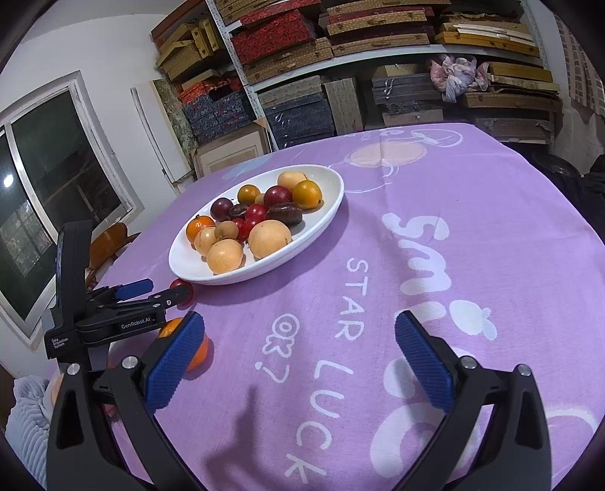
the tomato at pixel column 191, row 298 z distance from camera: 24.3 centimetres
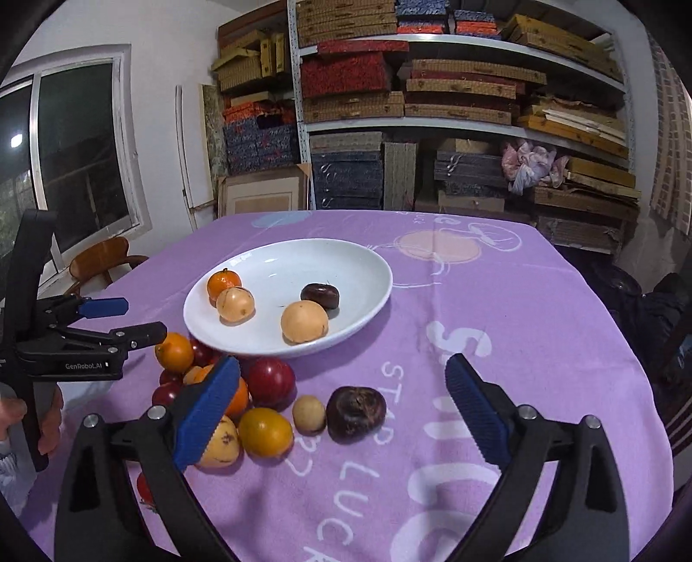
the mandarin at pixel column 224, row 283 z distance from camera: 31.1 centimetres
